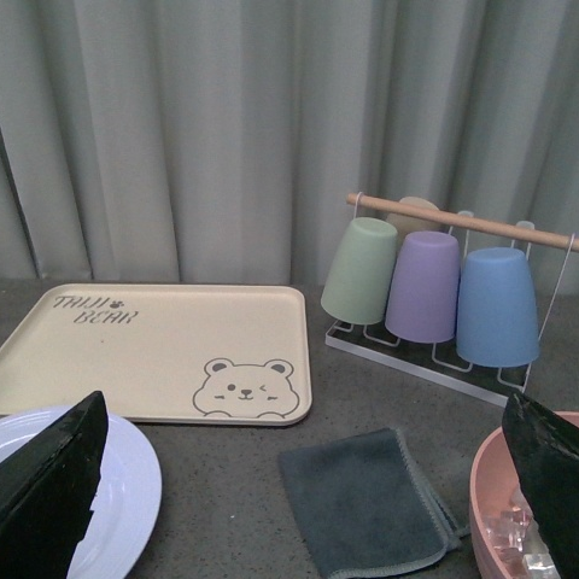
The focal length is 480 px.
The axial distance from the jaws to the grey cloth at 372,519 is 0.172 m.
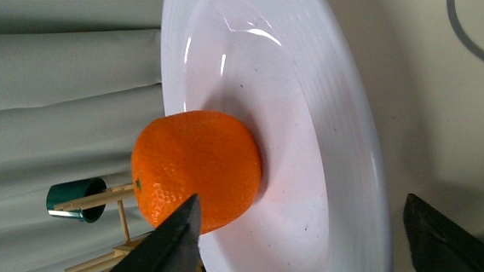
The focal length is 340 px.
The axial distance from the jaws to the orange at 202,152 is 0.068 m.
